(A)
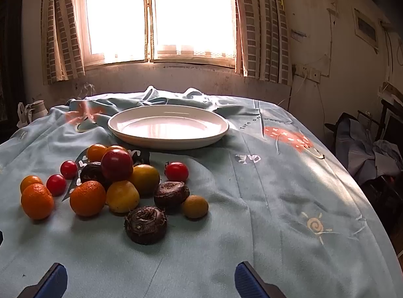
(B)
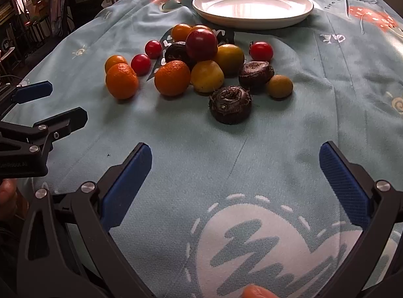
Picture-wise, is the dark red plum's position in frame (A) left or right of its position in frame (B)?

Left.

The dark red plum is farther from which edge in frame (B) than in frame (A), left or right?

Left.

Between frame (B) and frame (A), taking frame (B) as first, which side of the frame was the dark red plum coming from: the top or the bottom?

The top.

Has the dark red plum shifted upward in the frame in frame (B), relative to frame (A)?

Yes.

